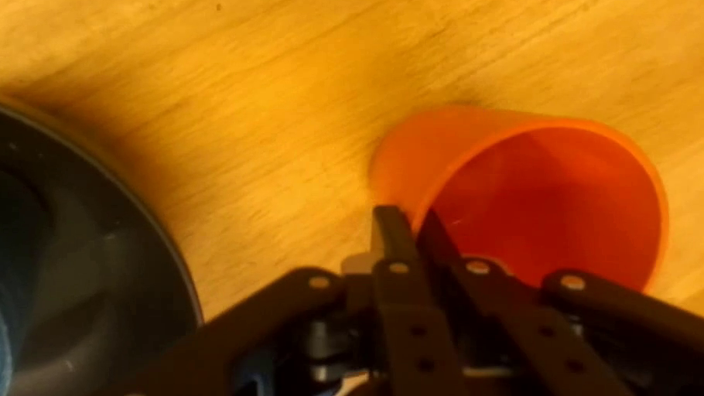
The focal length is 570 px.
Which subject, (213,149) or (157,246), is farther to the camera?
(213,149)

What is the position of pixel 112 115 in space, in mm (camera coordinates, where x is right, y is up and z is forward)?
(-89, 31, 204)

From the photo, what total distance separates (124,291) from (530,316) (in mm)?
165

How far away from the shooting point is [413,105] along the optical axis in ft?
0.76

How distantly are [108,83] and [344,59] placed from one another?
8.9cm

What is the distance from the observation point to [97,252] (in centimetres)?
21.5

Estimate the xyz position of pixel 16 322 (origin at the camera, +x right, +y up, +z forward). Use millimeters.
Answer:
(-100, -37, 162)

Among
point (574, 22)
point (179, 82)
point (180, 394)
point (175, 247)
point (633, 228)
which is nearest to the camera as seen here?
point (180, 394)

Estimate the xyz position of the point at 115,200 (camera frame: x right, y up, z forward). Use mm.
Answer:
(-82, -1, 191)

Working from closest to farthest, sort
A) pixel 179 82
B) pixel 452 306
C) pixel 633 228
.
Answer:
pixel 452 306
pixel 633 228
pixel 179 82

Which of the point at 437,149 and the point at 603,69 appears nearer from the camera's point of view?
the point at 437,149

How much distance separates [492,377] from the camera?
9.9 cm

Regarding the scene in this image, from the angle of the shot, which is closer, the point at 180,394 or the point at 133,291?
the point at 180,394

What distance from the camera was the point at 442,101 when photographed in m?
0.23

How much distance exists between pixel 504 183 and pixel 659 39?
0.09m

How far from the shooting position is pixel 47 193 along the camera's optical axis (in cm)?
20.3

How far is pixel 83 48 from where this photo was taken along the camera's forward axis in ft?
0.64

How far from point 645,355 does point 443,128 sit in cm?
9.5

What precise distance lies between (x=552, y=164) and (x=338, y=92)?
0.272 ft

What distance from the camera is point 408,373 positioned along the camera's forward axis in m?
0.09

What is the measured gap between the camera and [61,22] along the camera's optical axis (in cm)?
19.0

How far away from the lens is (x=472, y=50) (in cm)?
22.8

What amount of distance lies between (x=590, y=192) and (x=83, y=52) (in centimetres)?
18.3
